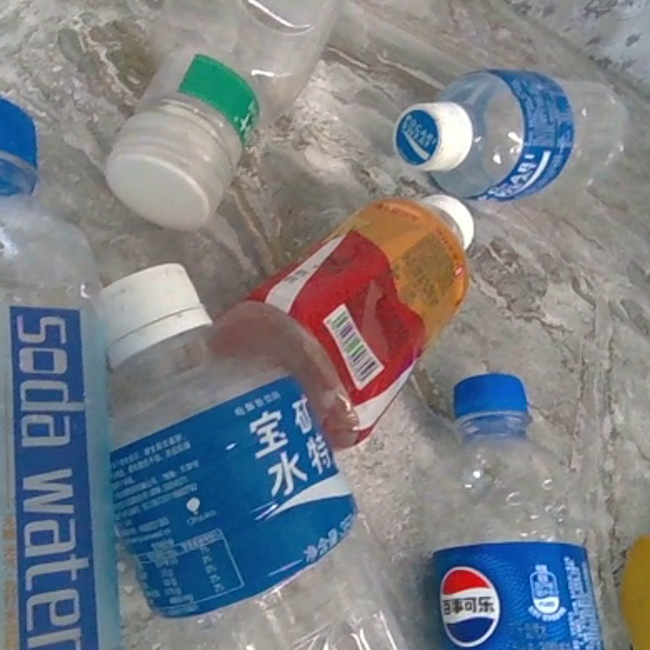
Suppose the image were accidentally flipped horizontally. Would the white-cap bottle at pixel (224, 497) then show up to the right or left of the Pepsi bottle at pixel (515, 597)?
right

If the red-orange bottle at pixel (365, 305) were pushed sideways until it fit snugly against the Pepsi bottle at pixel (515, 597), which way would it travel in the photo, right or left?
right

When a scanner sweeps this picture from top to bottom, does it reach the Pepsi bottle at pixel (515, 597) earlier than the white-cap bottle at pixel (224, 497)?
no

